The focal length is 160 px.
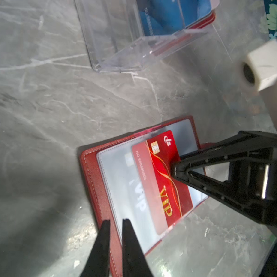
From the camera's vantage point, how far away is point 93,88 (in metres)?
0.138

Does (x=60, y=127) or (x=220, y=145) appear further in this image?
(x=220, y=145)

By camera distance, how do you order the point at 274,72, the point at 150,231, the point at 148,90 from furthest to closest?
the point at 148,90 > the point at 150,231 > the point at 274,72

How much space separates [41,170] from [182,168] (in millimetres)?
134

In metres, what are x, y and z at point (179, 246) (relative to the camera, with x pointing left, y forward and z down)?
(-0.048, 0.189, 0.120)

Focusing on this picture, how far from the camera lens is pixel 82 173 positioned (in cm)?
12.3

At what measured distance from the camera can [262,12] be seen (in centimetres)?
55.7

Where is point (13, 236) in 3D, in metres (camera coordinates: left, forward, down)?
(0.081, 0.090, 0.060)

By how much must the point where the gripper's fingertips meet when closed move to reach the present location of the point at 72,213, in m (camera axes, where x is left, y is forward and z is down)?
(0.039, 0.022, 0.004)

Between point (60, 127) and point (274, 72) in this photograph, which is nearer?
point (60, 127)

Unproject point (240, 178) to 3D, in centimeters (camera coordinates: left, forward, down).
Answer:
(-8.8, 14.8, 3.3)

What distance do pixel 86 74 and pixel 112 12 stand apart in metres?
0.071

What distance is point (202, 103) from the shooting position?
253 mm

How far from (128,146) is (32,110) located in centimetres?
8.4

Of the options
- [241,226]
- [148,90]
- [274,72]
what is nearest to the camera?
[274,72]

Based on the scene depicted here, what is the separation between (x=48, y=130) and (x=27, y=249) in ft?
0.253

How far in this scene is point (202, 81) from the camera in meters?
0.264

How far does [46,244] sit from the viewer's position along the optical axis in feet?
0.333

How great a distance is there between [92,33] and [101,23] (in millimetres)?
16

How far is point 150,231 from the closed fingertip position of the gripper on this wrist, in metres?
0.078

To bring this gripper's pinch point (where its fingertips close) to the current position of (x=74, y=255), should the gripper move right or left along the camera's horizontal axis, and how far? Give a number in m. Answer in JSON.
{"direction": "left", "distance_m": 0.037}

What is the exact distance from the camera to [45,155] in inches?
4.22

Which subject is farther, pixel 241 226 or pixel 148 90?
pixel 241 226

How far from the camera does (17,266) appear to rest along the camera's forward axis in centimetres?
9.0

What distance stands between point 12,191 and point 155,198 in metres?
0.125

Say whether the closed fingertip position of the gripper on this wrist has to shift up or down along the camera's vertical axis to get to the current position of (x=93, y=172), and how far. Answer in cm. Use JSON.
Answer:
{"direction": "up", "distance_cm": 2.5}

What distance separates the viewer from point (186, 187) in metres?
0.197
